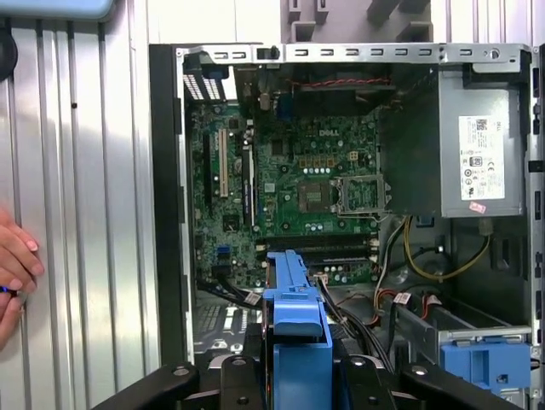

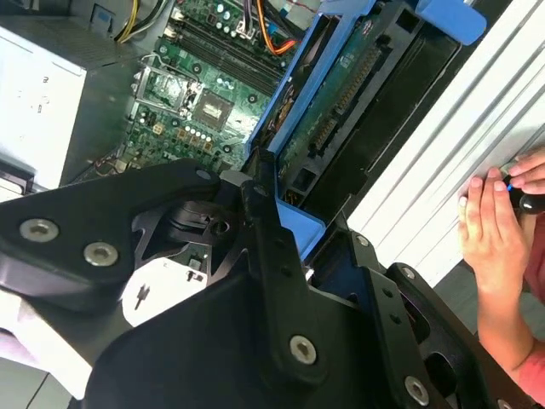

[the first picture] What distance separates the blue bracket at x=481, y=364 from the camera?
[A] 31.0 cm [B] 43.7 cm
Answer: [A]
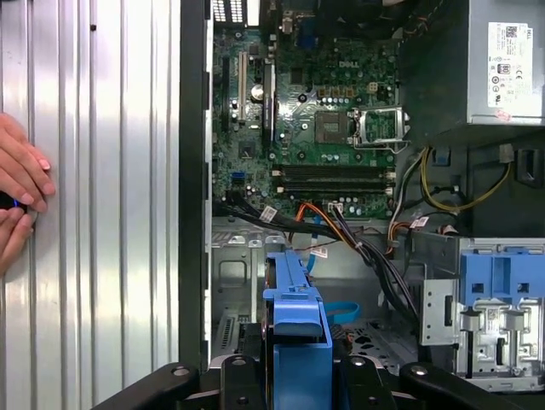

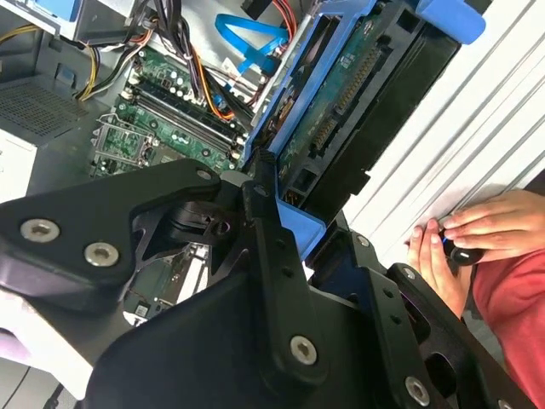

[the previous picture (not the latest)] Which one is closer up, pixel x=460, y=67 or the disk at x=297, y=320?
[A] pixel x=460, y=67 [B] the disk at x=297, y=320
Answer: [B]
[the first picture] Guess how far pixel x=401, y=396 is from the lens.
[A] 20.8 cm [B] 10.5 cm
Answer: [B]
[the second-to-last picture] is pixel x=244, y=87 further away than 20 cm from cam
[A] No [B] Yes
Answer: [B]
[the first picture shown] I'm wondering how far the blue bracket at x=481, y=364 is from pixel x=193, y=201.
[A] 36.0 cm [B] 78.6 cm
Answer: [A]
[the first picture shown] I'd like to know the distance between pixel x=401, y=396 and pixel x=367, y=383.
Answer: 1.5 cm
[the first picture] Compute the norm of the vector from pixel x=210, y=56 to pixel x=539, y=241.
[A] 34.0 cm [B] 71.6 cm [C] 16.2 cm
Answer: [A]
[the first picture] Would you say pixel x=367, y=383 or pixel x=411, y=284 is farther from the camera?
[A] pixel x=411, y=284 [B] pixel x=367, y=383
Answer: [A]
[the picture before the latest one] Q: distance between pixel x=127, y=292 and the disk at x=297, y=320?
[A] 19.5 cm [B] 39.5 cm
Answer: [B]
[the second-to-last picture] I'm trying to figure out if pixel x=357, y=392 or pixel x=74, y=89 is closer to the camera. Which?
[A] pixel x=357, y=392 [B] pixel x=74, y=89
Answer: [A]
